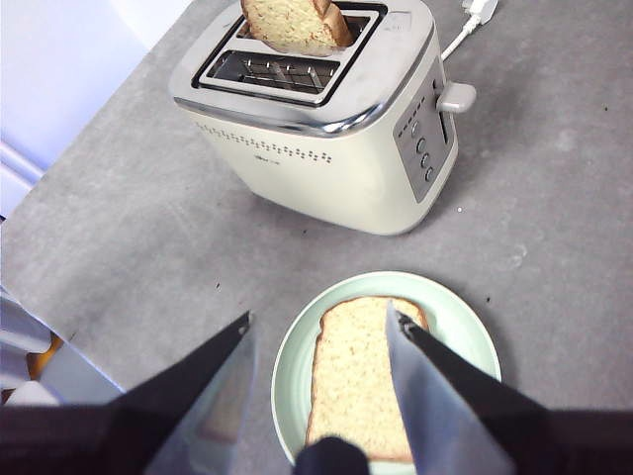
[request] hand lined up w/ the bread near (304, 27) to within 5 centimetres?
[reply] No
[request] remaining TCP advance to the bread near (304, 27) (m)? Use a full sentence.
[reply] Along the gripper's pointing direction, the bread near (304, 27) lies ahead of the fingertips by 0.319 metres.
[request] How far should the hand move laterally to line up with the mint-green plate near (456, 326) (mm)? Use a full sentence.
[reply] Lining my fingers up with the mint-green plate near (456, 326) takes a sideways move of 120 millimetres to the right.
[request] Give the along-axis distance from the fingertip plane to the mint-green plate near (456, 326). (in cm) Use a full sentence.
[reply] For the fingertips to be even with the mint-green plate near (456, 326), the arm must advance 23.1 centimetres.
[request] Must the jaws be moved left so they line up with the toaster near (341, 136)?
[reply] No
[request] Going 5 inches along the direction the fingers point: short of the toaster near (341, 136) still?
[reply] Yes
